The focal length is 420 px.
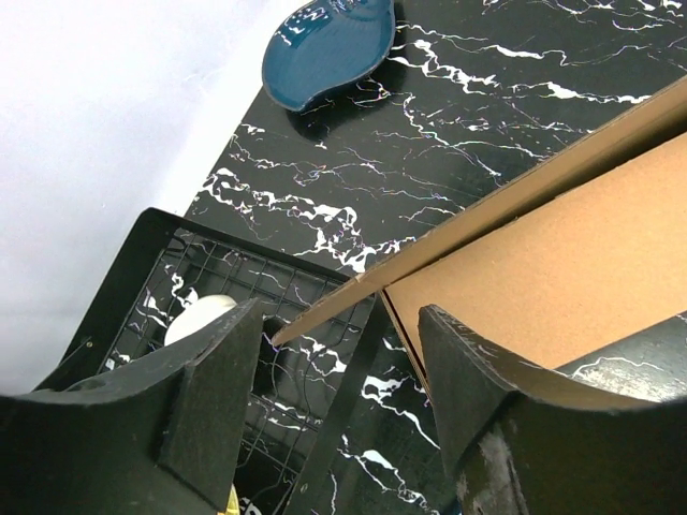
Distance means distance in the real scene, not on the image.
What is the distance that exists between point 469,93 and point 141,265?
15.52 inches

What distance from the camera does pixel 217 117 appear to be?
0.525 meters

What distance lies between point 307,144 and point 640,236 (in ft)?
1.230

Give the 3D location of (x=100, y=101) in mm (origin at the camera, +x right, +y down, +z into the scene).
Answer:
(-243, -159, 412)

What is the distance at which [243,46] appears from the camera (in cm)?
52.9

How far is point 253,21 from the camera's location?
529 mm

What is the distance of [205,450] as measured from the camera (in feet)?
0.316

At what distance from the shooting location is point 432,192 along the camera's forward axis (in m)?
0.403

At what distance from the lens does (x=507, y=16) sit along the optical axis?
438mm

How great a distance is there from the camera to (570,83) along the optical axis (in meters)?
0.388

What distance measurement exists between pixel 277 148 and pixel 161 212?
5.95 inches

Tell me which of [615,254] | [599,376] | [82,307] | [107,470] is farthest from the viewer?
[82,307]

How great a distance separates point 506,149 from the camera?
39.0 centimetres

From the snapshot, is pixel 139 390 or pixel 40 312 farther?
pixel 40 312

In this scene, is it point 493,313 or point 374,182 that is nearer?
point 493,313

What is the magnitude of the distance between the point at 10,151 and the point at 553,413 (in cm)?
46.1

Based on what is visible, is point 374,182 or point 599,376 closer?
point 599,376

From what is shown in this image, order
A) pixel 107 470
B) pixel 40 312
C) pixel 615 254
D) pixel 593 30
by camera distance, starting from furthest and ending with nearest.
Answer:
pixel 40 312, pixel 593 30, pixel 615 254, pixel 107 470

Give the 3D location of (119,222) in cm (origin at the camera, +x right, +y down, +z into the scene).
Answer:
(-25.9, -4.5, 47.7)

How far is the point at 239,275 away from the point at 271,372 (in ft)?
0.373

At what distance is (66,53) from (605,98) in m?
0.487

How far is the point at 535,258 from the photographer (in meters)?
0.172

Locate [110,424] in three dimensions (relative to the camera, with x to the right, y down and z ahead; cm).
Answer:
(-3.4, 2.4, 6.1)
